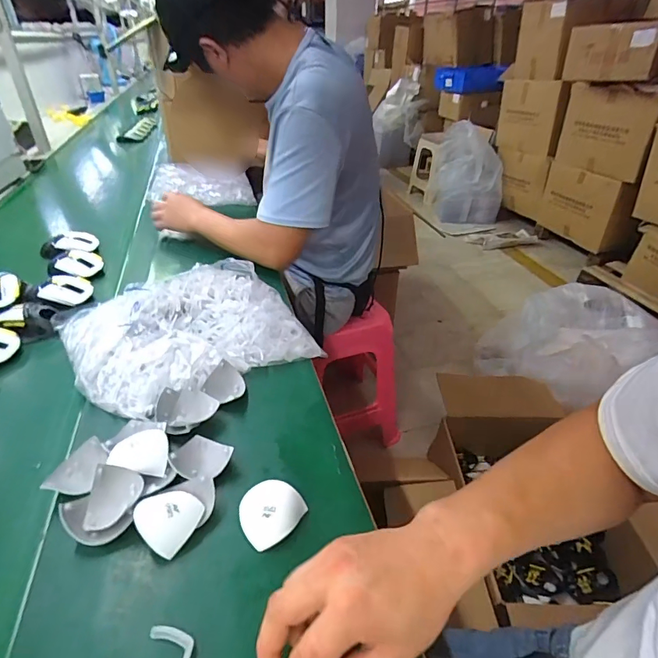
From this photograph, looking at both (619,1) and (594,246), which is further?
(594,246)

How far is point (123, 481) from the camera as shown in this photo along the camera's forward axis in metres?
0.416

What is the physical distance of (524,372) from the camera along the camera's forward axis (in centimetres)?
131.2

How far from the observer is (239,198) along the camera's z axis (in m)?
1.171

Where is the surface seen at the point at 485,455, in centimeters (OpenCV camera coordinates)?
(46.2, 37.3, 123.3)

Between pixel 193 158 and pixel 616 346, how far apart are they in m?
1.511

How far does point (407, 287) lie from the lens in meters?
2.098

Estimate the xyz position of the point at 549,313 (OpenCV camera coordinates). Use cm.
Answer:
(82.8, -5.8, 157.0)

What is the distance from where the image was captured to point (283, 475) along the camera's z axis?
45.3 centimetres

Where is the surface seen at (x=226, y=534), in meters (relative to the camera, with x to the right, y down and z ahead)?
(-0.097, 0.195, 0.397)

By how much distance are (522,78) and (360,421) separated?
1.893 m

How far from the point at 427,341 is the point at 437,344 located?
0.051m

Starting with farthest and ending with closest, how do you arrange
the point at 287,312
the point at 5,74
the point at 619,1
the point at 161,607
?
the point at 619,1, the point at 5,74, the point at 287,312, the point at 161,607

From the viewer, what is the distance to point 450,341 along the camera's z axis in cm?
183.7

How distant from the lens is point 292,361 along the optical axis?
0.609 m

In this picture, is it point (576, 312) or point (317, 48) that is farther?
point (576, 312)

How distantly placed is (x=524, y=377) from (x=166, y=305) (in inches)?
42.88

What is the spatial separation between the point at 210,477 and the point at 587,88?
2.093 metres

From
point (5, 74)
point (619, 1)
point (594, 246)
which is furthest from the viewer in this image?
point (594, 246)

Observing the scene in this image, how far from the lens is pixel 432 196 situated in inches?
104.85

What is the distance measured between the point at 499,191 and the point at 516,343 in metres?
1.367

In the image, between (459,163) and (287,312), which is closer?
(287,312)

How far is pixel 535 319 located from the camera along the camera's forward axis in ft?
5.151
